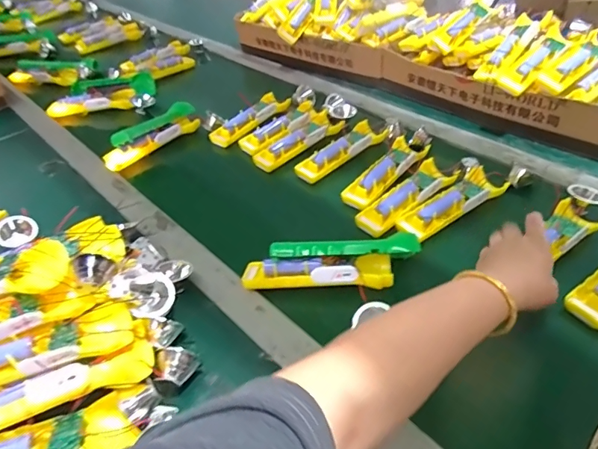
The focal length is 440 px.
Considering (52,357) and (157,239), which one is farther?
(157,239)

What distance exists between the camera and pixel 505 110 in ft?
2.202

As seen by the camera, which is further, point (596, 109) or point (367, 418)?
point (596, 109)

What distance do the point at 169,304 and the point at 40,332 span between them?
11.2 cm

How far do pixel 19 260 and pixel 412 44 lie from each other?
674mm

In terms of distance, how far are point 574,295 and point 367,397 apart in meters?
0.306

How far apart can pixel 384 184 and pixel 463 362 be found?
0.827ft

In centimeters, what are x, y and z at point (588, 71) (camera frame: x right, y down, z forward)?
(42.7, -22.6, 61.6)

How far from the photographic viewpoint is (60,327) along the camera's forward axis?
1.367ft

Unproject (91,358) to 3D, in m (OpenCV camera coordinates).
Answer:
(-0.186, 0.120, 0.405)

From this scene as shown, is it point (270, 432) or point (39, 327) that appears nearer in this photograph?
point (270, 432)

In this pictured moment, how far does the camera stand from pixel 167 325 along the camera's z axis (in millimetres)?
440

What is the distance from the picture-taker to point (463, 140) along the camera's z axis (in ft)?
2.264

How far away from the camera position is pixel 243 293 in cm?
49.0

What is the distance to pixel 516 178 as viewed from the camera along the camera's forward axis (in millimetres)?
586

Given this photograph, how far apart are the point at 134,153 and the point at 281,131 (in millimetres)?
242

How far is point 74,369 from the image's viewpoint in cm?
37.1

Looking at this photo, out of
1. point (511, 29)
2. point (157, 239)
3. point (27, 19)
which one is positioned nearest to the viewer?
point (157, 239)

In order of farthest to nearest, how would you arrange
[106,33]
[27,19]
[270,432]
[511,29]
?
1. [27,19]
2. [106,33]
3. [511,29]
4. [270,432]

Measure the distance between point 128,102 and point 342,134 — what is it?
0.435 metres

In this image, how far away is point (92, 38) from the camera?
1.135 m

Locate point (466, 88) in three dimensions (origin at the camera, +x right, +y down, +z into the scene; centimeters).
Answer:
(27.9, -22.6, 70.7)

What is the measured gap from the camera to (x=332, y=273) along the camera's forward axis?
1.541 ft
